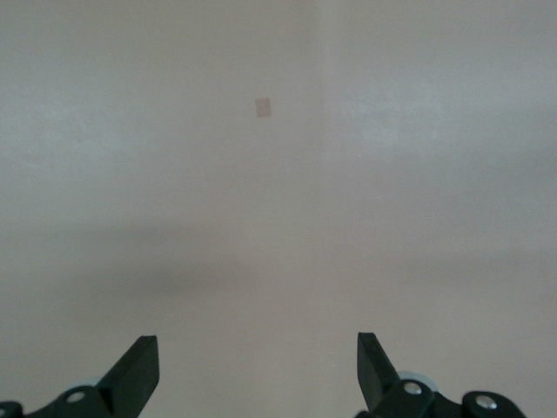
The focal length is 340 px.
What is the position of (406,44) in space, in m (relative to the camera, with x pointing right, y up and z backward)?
(0.199, 0.268, -0.535)

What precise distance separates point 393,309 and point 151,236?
1.463 feet

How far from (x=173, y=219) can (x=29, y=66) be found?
327mm

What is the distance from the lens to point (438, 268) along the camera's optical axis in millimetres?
595

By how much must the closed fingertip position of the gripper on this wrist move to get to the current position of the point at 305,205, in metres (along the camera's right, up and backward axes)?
(0.051, 0.075, -0.409)

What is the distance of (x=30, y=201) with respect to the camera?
0.560m

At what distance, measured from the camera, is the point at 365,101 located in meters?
0.548

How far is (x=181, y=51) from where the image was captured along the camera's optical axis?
52.9cm

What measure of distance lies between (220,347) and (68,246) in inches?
12.53

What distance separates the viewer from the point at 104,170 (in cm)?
55.6

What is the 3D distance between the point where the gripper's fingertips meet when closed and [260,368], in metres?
0.508

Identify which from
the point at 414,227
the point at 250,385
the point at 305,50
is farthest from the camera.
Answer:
the point at 250,385

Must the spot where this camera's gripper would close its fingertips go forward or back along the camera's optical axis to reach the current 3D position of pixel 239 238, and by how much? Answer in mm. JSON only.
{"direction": "forward", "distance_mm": 416}

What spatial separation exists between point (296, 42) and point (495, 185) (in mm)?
412

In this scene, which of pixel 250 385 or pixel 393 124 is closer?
pixel 393 124

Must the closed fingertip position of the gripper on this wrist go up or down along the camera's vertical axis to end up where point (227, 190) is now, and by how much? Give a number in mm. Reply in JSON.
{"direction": "up", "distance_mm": 100}

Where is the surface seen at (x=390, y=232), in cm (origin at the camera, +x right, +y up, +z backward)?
(18.9, -3.5, -58.3)

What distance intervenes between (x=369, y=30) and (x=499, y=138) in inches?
11.10

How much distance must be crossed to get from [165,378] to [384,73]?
2.150 ft

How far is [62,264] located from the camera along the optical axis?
0.578 metres

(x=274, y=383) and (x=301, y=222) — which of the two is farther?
(x=274, y=383)

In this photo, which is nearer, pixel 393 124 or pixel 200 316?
pixel 393 124

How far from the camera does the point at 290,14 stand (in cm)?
52.4

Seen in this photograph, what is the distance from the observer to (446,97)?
54.9 centimetres

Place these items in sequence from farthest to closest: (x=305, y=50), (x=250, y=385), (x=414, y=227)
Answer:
(x=250, y=385) → (x=414, y=227) → (x=305, y=50)

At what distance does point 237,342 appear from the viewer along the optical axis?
24.01 inches

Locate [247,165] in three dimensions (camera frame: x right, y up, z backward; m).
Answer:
(-0.056, 0.078, -0.561)
